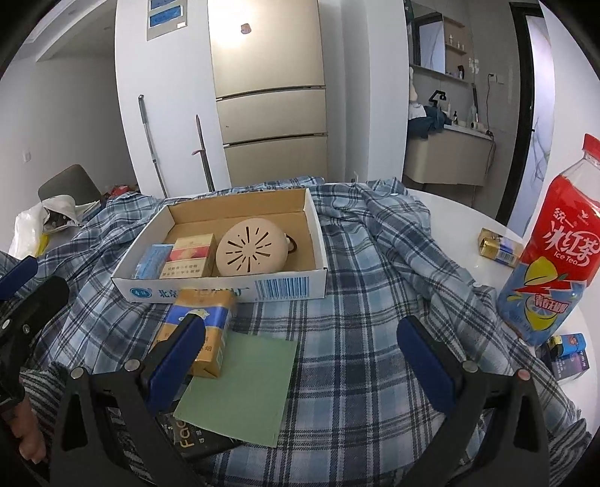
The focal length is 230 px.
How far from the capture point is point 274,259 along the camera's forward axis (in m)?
0.230

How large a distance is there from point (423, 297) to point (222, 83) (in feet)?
3.725

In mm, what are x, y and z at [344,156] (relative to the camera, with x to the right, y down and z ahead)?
(341, -704, 1601)

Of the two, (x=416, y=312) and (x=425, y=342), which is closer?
(x=425, y=342)

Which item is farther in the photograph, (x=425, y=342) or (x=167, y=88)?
(x=167, y=88)

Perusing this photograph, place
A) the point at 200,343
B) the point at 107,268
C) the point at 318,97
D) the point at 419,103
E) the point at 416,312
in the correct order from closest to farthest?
1. the point at 200,343
2. the point at 416,312
3. the point at 107,268
4. the point at 318,97
5. the point at 419,103

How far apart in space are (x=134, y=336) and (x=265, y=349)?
151mm

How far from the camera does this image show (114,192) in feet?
7.118

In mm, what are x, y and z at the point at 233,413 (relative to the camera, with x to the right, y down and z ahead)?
(-42, 104, 116)

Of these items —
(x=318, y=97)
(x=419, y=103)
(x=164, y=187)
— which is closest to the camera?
(x=318, y=97)

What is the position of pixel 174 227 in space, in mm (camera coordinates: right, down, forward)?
(-212, -39, 350)

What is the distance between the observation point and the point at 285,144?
1.042 m

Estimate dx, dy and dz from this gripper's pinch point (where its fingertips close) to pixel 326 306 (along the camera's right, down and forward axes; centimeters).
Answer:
(2.5, 1.7, 8.7)

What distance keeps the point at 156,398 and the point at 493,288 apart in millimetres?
295

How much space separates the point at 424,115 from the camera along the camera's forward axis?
1.015 meters

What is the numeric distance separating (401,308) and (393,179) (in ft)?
0.972

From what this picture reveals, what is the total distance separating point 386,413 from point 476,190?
2.183 metres

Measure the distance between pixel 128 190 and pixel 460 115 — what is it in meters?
3.737

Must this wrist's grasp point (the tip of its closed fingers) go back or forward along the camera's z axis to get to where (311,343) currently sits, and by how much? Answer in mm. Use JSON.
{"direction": "forward", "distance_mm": 56}

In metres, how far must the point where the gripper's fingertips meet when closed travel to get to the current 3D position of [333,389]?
0.076

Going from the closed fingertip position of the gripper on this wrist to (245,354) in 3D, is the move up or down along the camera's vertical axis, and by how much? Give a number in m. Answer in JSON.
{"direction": "down", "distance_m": 0.044}

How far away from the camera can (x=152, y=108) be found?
1181 mm

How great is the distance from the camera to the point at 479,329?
0.435 feet

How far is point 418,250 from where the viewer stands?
22.4cm

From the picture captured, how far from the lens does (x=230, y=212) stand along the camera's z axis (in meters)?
0.354

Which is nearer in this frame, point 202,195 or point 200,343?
point 200,343

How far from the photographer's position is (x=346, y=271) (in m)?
0.253
